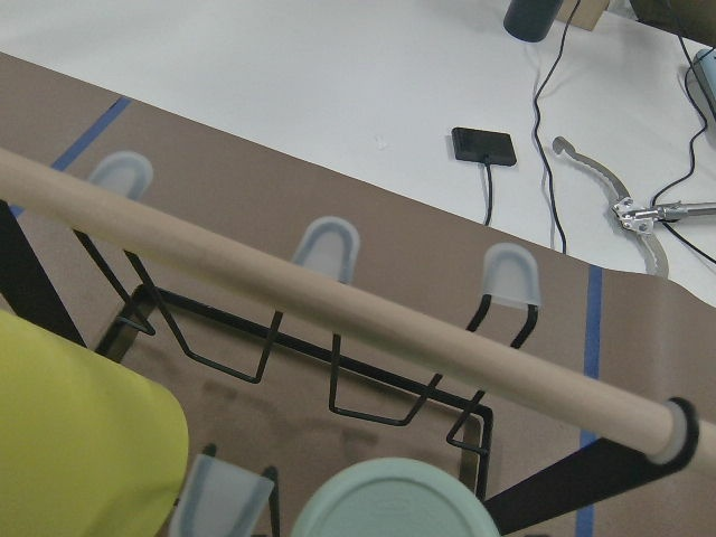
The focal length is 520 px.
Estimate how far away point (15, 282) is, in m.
0.199
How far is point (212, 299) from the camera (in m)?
0.337
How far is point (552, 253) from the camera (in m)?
0.407
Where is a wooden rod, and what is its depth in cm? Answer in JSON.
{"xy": [563, 394], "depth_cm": 13.6}
